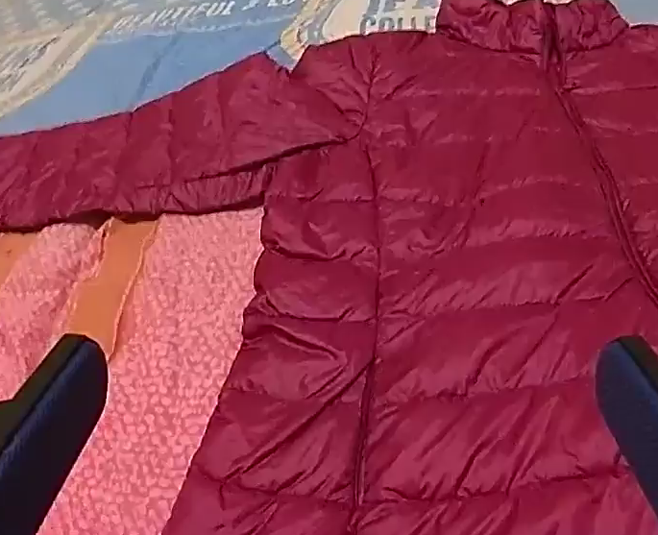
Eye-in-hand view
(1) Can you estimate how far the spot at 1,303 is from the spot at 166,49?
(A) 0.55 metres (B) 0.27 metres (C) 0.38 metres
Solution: C
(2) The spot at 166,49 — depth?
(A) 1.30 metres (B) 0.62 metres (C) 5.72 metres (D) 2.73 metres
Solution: B
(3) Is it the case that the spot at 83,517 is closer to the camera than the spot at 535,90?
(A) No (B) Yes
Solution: B
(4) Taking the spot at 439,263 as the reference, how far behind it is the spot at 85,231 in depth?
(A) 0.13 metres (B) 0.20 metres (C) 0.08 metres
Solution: C
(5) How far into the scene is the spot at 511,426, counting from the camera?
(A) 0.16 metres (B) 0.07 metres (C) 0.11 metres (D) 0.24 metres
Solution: D
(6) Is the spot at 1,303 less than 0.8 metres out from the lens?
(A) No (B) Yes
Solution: B
